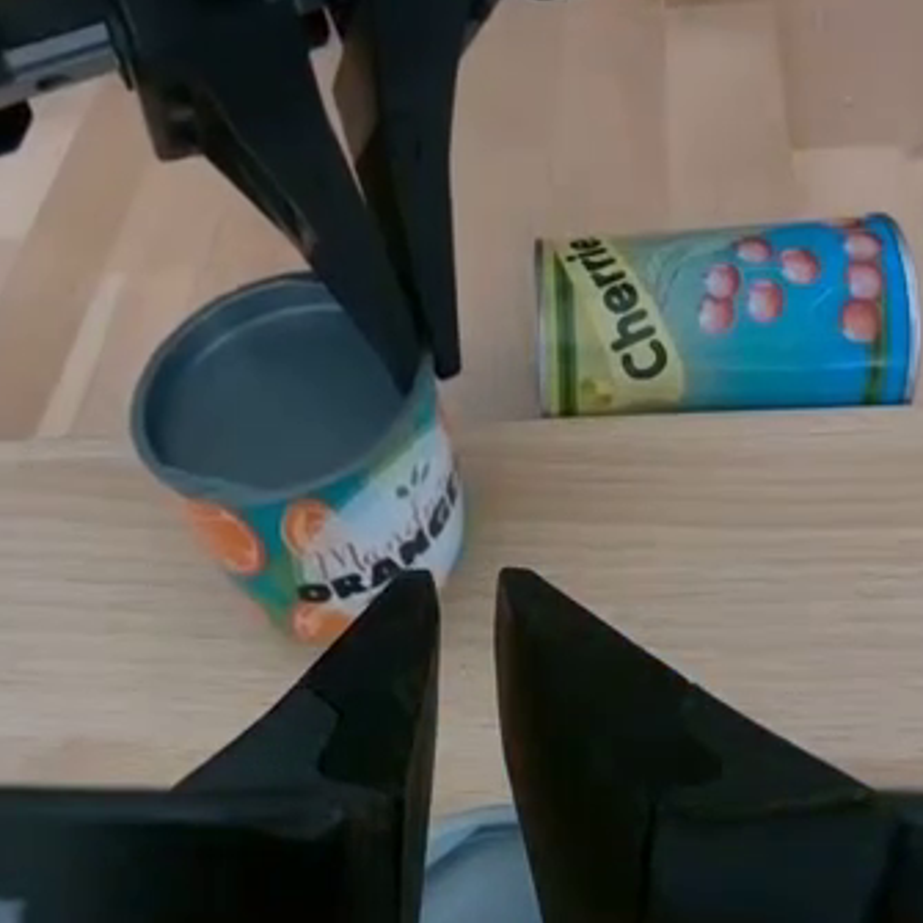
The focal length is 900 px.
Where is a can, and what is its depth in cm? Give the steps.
Pixel: (728, 318)
Edges: (542, 323), (916, 308)
Size in pixels = √((916 − 542)² + (323 − 308)²) = 374 px
Actual size ≈ 9.7 cm
Distance = focal length × actual size ÷ size in pixels = 900 × 9.7 ÷ 374 = 23.3 cm
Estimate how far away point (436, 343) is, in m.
0.177
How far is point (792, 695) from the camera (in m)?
0.201
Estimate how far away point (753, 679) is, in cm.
20.5
